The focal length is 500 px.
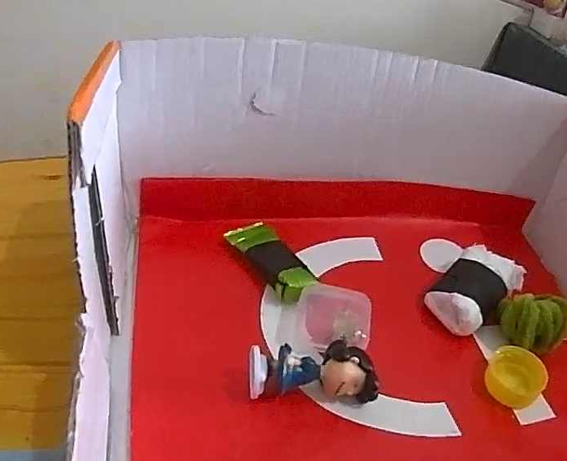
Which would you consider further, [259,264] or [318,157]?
[318,157]

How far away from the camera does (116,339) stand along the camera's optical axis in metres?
0.21

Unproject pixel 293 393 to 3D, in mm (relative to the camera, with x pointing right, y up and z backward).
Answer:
(4, -67, -198)

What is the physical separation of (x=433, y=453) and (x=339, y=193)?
0.16 metres

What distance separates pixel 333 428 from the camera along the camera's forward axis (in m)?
0.18

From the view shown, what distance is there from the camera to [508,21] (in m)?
1.18

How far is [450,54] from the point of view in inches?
48.15

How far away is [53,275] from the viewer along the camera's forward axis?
0.25 m

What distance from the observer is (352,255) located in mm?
282

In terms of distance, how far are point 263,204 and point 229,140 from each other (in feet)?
0.15

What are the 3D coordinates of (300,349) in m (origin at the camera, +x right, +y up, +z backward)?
(0.008, -0.053, -0.219)

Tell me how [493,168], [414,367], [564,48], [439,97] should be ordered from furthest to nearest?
1. [564,48]
2. [493,168]
3. [439,97]
4. [414,367]

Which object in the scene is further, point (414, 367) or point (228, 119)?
point (228, 119)

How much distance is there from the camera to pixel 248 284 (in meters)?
0.25

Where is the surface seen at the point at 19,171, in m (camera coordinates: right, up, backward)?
(-0.194, 0.053, -0.336)

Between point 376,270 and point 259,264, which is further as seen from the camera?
point 376,270

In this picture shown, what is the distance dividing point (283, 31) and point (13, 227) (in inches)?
39.09

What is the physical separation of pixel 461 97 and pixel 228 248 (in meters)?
0.16

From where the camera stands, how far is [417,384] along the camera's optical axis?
21.0cm

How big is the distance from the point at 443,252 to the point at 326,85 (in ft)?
0.40

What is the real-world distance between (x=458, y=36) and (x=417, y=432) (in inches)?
48.86

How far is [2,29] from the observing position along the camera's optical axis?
99.6 centimetres

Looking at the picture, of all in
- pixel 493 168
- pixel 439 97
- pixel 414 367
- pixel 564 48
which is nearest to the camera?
pixel 414 367
